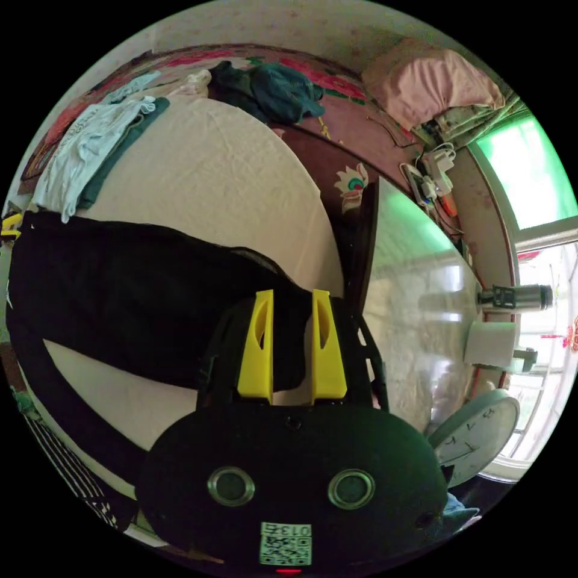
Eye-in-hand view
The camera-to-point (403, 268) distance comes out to 0.212 metres.
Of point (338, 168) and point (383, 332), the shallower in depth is point (383, 332).
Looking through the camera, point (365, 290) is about 0.191 metres away.
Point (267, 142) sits 0.214 metres from the camera.
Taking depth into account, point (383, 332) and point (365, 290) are 0.062 metres apart.
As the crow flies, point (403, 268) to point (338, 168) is 0.284 metres.
